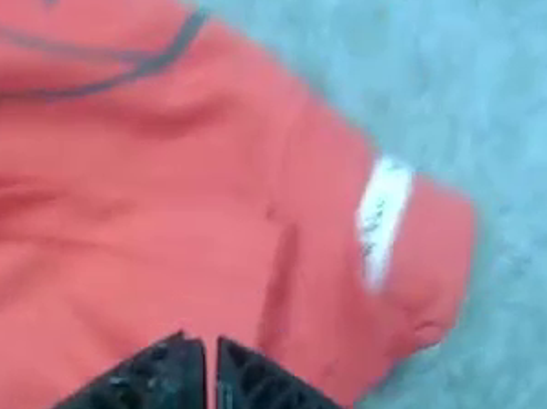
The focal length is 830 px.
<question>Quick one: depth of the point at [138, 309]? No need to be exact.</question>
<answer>Around 0.22 metres.</answer>
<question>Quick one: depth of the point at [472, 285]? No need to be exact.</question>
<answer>Around 0.27 metres.</answer>
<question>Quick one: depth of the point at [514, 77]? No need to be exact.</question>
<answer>Around 0.27 metres.</answer>
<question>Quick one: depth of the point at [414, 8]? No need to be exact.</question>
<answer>Around 0.26 metres.</answer>
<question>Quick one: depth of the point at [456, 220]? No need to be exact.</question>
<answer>Around 0.22 metres.</answer>
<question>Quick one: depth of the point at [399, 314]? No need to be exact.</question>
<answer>Around 0.22 metres.</answer>
